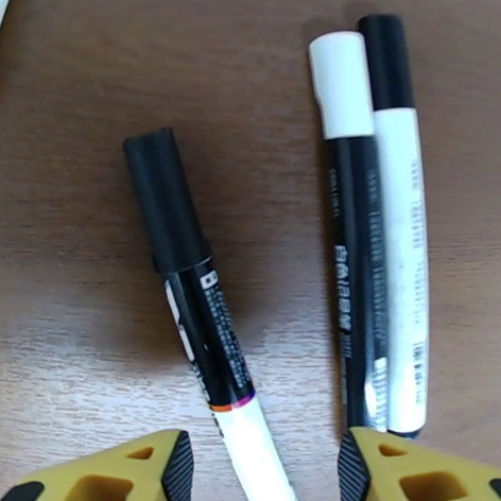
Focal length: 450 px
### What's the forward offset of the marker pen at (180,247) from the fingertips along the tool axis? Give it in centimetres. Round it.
4 centimetres.

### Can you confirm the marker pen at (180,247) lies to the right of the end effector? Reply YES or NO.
NO.

